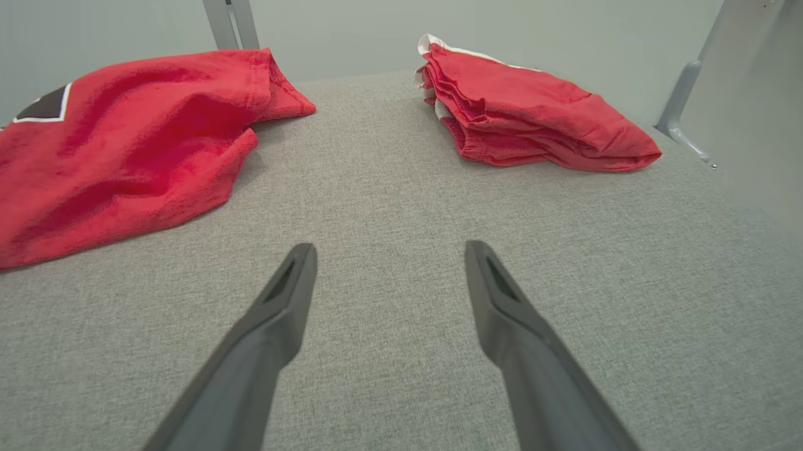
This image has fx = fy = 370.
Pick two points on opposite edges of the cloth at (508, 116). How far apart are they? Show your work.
Actual size ≈ 20.4 cm
Endpoints: (424, 89), (651, 162)
Size in pixels = √((651 − 424)² + (162 − 89)²) = 238 px
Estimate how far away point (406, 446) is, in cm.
17.0
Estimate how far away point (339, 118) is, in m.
0.365
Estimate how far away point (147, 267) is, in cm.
23.1
